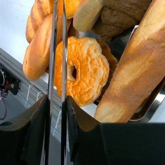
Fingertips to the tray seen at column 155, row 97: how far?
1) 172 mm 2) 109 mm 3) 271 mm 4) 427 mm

1

